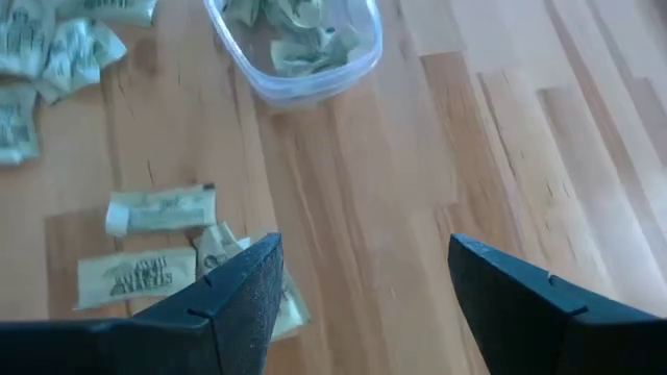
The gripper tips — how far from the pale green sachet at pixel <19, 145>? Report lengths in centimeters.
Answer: 22.8
